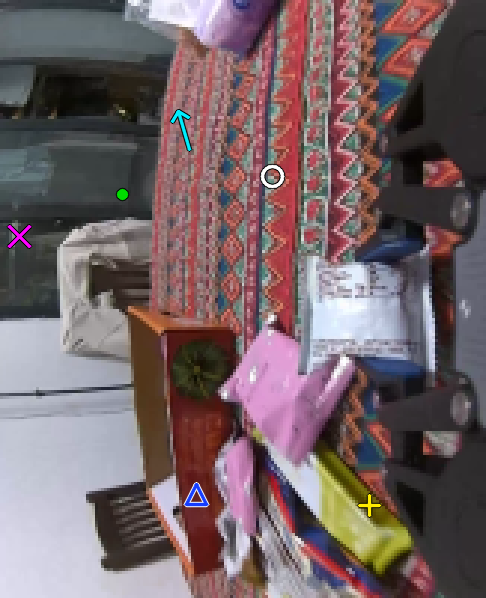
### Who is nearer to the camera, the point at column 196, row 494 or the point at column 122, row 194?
point at column 196, row 494

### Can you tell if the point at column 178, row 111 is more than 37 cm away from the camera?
Yes.

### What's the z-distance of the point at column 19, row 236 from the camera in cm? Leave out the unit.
170.1

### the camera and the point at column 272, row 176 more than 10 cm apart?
Yes.

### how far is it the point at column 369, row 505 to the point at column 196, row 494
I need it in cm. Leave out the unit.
21.8

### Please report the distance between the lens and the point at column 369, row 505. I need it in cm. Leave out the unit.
15.7

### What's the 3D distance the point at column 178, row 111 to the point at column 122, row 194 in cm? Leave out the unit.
174.0

